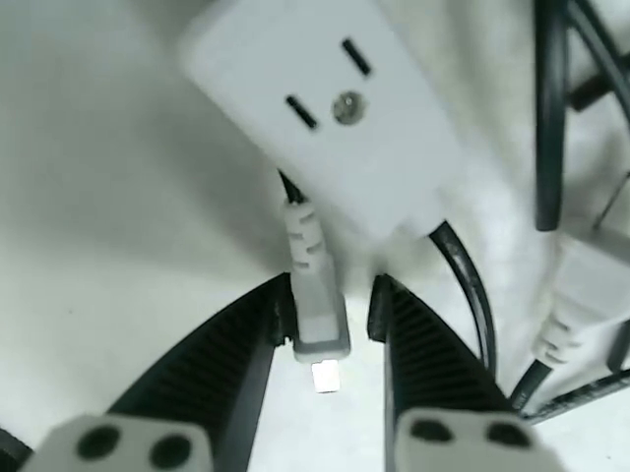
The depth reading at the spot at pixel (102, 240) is 5 inches.
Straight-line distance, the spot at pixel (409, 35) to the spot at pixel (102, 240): 4 inches.
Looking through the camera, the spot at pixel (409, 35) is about 3 inches away.
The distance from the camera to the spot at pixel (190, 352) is 4 inches.
